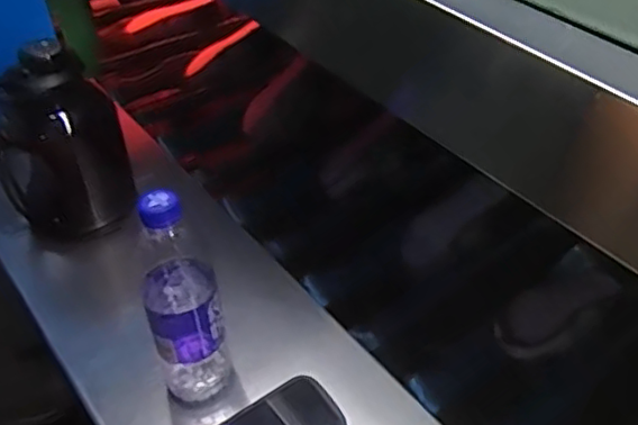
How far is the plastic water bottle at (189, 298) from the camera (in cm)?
58.8
